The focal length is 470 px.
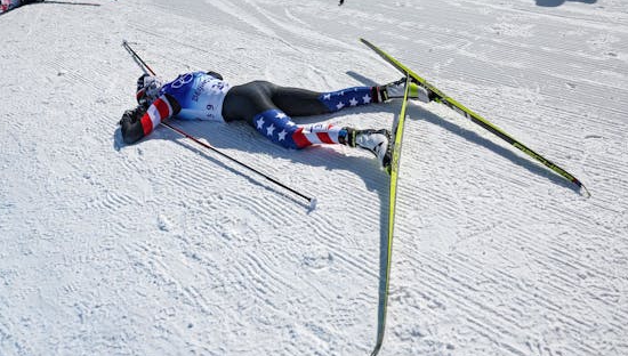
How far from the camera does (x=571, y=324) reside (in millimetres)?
2315

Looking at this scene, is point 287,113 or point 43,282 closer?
point 43,282

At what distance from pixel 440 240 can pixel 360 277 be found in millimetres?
578

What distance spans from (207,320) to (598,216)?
244cm

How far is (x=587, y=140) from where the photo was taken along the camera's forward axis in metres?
3.67

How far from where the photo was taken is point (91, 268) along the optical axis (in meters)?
2.88

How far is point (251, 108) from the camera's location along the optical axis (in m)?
3.85

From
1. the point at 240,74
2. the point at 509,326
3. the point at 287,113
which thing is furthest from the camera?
the point at 240,74

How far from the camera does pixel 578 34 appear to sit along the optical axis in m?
5.45

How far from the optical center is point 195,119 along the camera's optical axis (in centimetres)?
435

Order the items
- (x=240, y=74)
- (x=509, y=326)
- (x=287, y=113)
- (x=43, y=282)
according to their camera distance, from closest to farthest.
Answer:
(x=509, y=326) → (x=43, y=282) → (x=287, y=113) → (x=240, y=74)

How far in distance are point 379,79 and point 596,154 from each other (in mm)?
2152

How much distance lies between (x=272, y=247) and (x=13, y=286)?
1613mm

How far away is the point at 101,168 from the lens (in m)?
3.82

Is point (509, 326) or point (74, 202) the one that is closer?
point (509, 326)

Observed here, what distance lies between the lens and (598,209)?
3015mm

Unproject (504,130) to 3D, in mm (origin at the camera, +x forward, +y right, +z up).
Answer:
(3864, 1548, 387)

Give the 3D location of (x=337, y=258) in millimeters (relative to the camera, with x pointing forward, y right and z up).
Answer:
(2770, 137, -476)

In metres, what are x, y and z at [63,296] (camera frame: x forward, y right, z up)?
(2.72, -1.48, -0.70)

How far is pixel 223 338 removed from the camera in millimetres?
2394

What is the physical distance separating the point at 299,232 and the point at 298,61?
290 centimetres

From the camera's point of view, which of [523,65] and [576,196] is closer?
[576,196]

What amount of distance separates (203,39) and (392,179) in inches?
161
